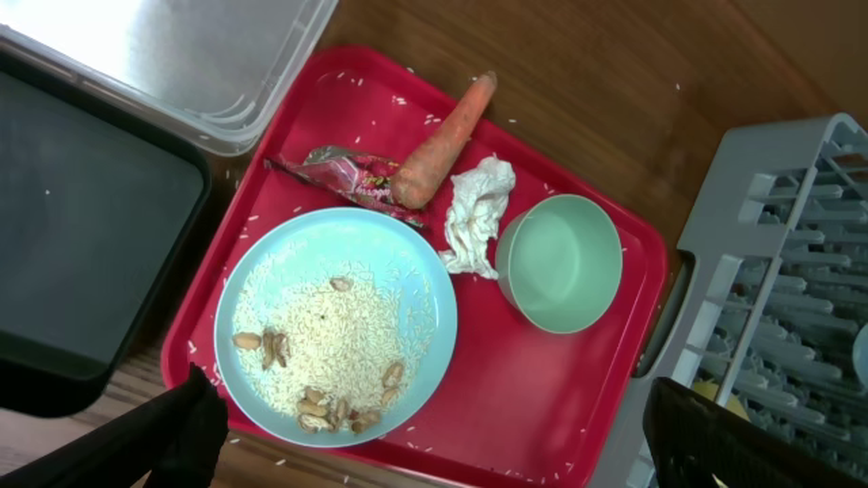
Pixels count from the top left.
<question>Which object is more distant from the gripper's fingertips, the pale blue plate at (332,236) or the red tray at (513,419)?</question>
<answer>The red tray</answer>
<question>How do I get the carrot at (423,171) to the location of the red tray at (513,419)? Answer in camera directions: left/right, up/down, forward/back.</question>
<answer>Right 8.3 centimetres, then down 22.1 centimetres, then forward 7.9 centimetres</answer>
